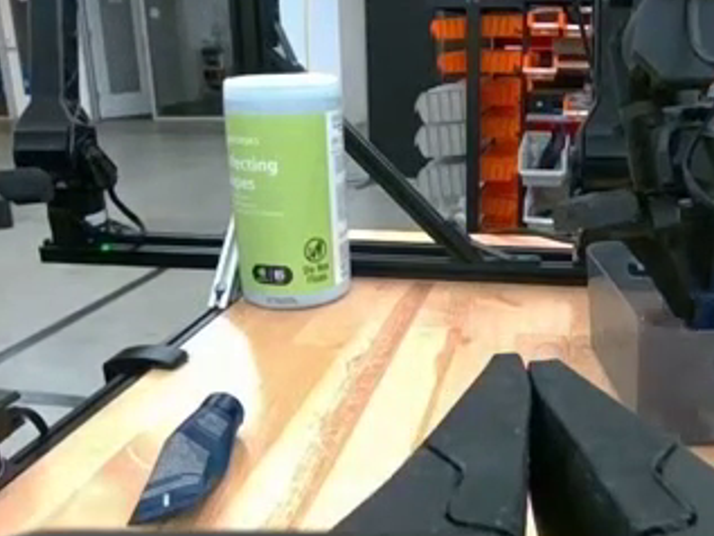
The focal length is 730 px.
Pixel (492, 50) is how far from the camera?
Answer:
About 247.5 centimetres.
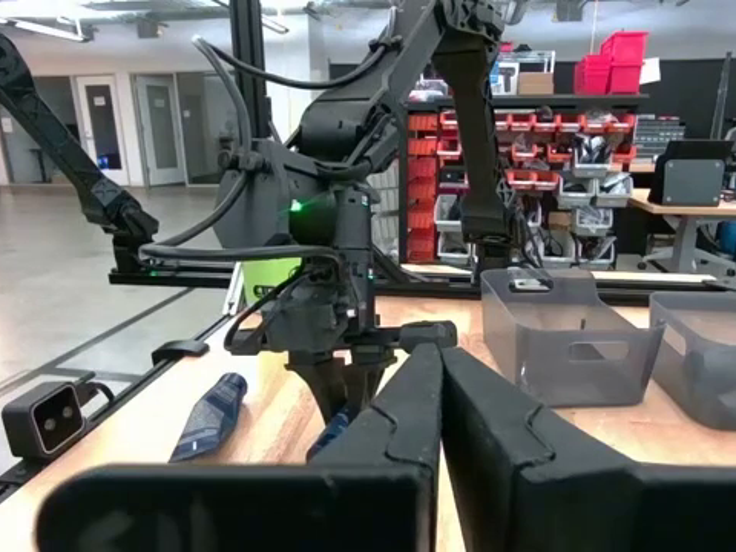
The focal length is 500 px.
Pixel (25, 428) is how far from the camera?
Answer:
About 37.6 centimetres.
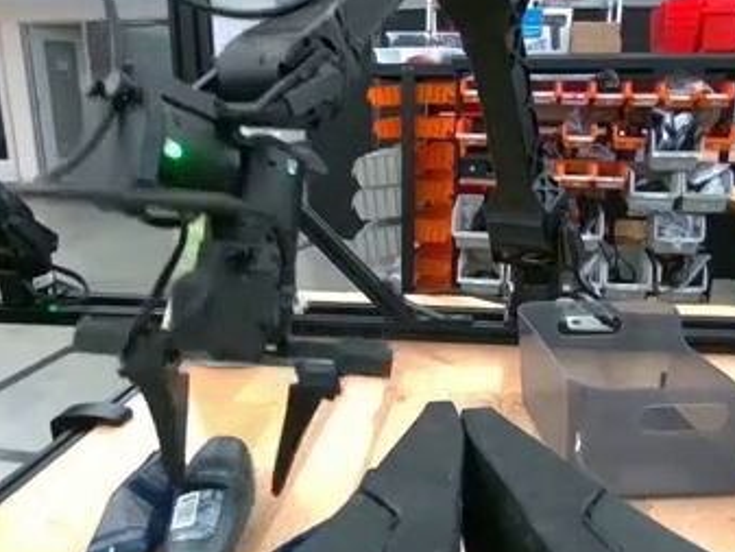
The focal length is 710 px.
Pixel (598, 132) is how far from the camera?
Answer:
About 228.8 centimetres.
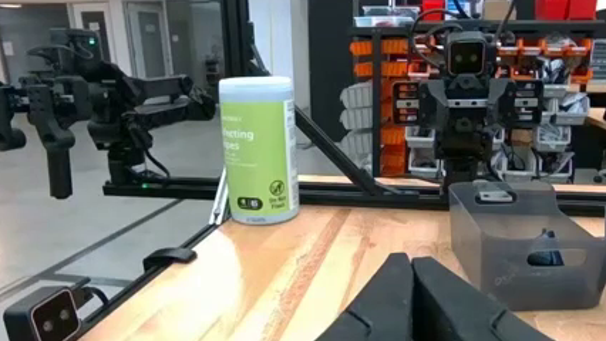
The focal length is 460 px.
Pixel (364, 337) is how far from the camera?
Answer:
About 6.4 centimetres.
